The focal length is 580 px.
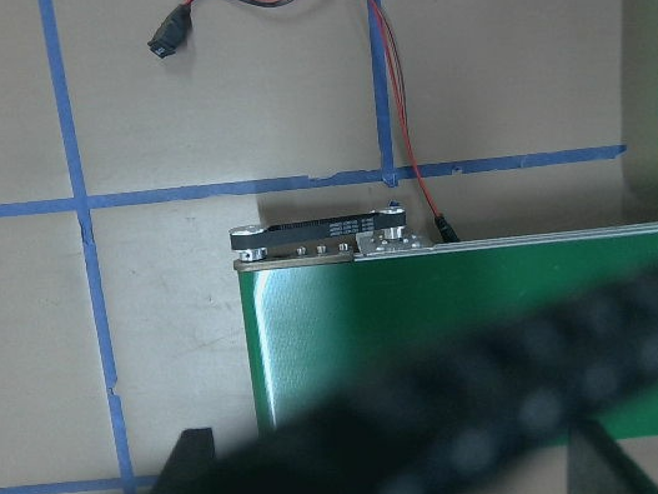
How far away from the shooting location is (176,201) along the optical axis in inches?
17.75

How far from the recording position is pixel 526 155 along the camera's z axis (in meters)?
0.44

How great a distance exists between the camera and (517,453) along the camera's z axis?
17.6 cm

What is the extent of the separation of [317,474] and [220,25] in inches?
15.45

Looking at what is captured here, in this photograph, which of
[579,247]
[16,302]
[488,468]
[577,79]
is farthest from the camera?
[16,302]

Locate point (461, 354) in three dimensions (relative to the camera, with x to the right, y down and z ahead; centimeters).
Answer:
(2.8, 2.3, 12.3)

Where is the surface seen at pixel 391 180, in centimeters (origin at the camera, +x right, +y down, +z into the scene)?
(4.8, -5.1, 44.7)

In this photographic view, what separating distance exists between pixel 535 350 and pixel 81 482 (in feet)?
1.57

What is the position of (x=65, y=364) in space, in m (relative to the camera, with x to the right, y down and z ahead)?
(-0.214, 0.095, 0.478)

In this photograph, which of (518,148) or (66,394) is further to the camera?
(66,394)

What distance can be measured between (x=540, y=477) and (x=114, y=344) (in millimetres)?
373

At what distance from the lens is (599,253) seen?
0.38m

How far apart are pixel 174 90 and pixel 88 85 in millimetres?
64

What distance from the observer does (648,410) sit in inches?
15.99

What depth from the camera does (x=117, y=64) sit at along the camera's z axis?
43.1cm

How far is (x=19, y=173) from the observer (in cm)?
44.7

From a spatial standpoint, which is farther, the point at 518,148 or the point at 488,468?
the point at 518,148

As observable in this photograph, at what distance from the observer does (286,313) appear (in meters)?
0.39

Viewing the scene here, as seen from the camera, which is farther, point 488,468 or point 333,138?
point 333,138

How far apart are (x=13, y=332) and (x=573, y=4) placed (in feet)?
1.65

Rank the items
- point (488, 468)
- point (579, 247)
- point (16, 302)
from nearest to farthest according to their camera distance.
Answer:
point (488, 468) < point (579, 247) < point (16, 302)

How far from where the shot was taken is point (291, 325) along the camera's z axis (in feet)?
1.30

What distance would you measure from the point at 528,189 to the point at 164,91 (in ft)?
0.95
